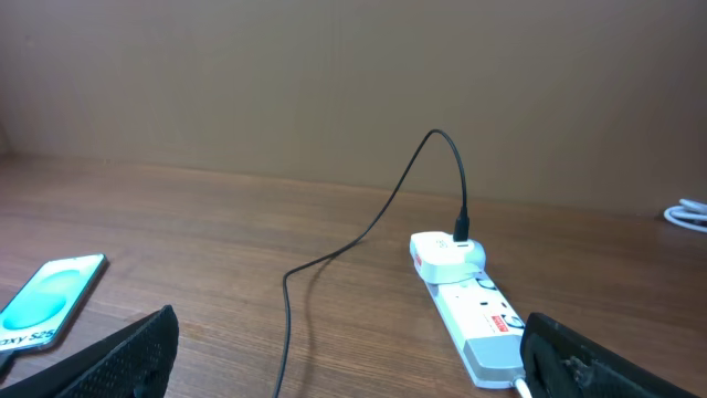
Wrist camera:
At what distance from the camera does the plain wall near (x=330, y=76) appear? No need to be exact. Tell me briefly. If something is missing from the image, reply "missing".
About 589 millimeters from the camera.
Locate a socket with one point. If something is missing from the image, reply "missing".
(x=476, y=321)
